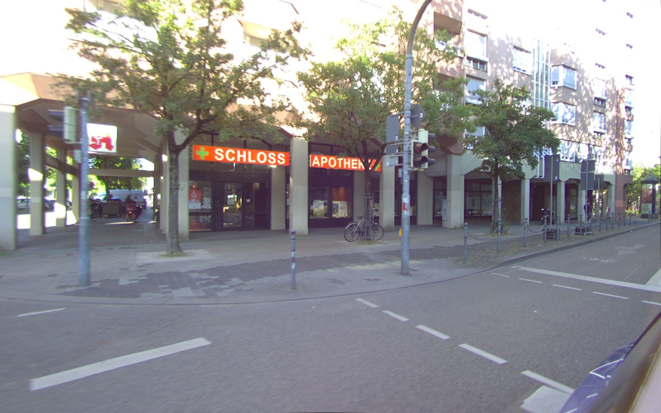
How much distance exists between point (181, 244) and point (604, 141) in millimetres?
33133

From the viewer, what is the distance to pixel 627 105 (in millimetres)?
30011

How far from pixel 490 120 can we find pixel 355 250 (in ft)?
33.2

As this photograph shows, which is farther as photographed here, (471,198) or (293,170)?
(471,198)

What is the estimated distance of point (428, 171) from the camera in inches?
866

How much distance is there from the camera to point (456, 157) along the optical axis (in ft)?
64.3

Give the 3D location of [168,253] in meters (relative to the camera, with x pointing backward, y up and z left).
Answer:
(-9.38, -1.36, 4.34)

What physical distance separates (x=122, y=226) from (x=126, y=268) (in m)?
12.6

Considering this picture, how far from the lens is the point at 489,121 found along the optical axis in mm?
15111

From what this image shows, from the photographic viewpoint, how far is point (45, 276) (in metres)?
6.88

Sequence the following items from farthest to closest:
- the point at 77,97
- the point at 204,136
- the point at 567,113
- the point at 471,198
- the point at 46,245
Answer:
the point at 567,113 → the point at 471,198 → the point at 46,245 → the point at 204,136 → the point at 77,97

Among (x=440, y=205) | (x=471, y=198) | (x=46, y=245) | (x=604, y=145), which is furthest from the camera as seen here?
(x=604, y=145)

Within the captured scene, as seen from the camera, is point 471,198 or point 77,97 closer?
point 77,97

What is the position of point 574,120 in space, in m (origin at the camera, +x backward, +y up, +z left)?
(-26.34, 6.05, -19.10)

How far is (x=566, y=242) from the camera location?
13161 mm

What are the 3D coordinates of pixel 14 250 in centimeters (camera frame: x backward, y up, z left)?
(-1008, -135, 919)

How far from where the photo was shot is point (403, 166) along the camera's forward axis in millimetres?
7691

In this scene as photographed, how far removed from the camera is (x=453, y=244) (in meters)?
12.0

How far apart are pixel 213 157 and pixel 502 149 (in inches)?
512

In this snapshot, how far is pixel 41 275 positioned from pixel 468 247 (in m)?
11.3

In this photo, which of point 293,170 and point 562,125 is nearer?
point 293,170

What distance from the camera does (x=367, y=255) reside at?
388 inches

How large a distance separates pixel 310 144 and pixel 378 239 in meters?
7.43
